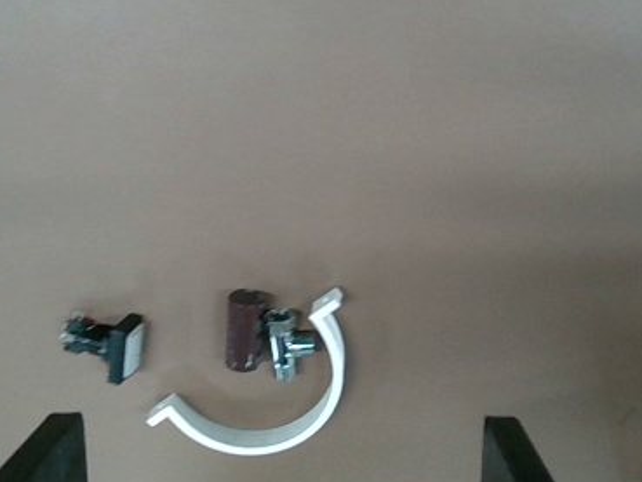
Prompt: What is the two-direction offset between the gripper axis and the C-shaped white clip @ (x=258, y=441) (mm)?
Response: Left 48 mm, then down 180 mm

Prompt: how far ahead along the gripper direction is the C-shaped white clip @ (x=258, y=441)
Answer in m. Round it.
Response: 0.40 m

